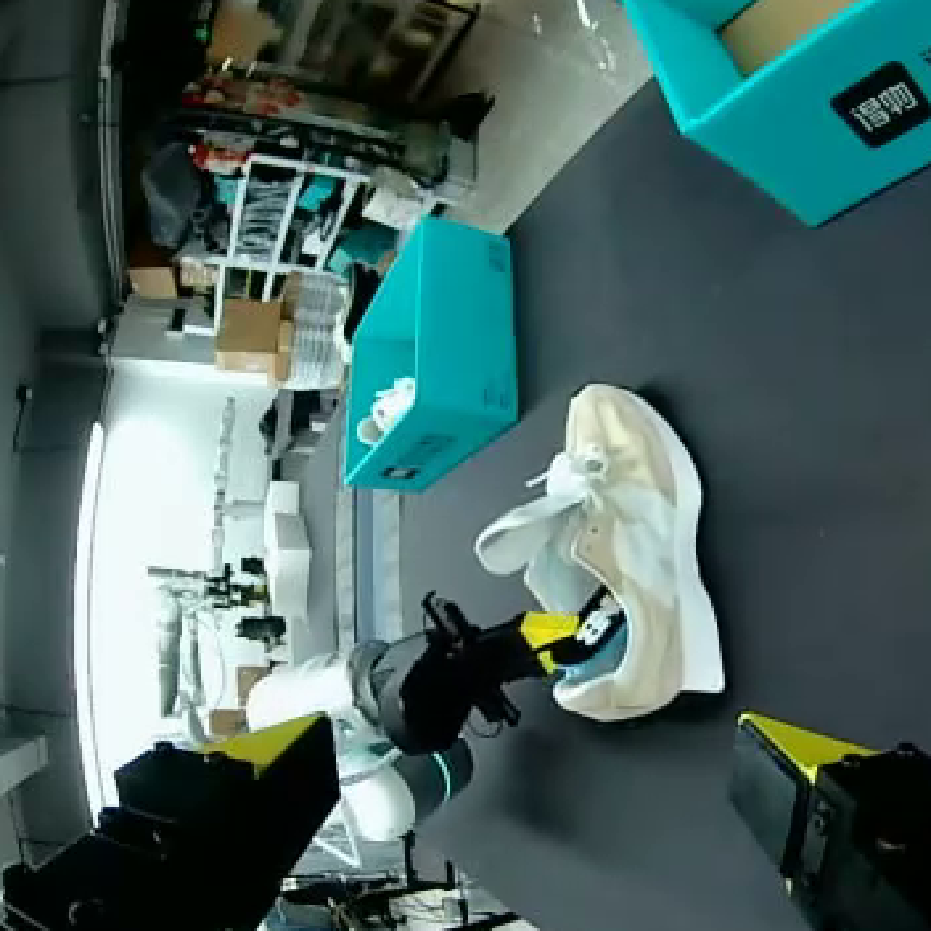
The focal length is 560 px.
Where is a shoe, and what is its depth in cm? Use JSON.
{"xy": [614, 519], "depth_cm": 39.8}
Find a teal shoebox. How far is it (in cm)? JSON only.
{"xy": [437, 331], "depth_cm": 64.4}
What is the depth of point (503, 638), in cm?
42.1
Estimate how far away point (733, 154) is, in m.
0.271
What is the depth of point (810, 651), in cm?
33.3
